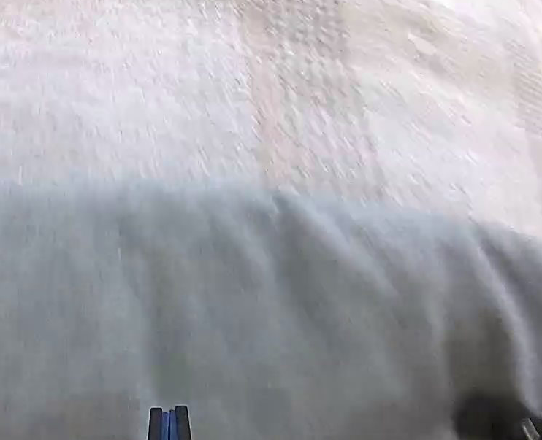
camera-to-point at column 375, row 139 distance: 25.3 centimetres.
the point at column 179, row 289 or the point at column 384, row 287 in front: The point at column 179, row 289.
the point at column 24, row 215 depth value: 16.8 centimetres.
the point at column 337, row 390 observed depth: 18.6 centimetres.
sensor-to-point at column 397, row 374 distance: 19.9 centimetres.
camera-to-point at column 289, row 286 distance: 19.6 centimetres.
